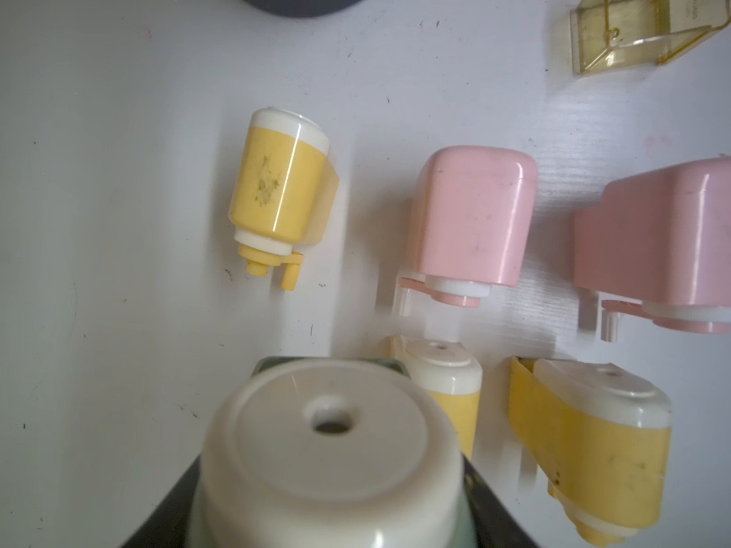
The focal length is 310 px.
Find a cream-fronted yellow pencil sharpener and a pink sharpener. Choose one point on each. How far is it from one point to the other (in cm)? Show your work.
Cream-fronted yellow pencil sharpener: at (589, 415), depth: about 14.9 cm
Pink sharpener: at (674, 236), depth: about 14.0 cm
Gap in the image plane: about 8.7 cm
Depth gap = 14.9 - 14.0 = 0.9 cm
Total distance = sqrt(gap in the image plane^2 + depth gap^2) = sqrt(8.7^2 + 0.9^2) = 8.7 cm
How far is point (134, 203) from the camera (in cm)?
26.3
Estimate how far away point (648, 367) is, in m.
0.21
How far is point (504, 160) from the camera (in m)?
0.15
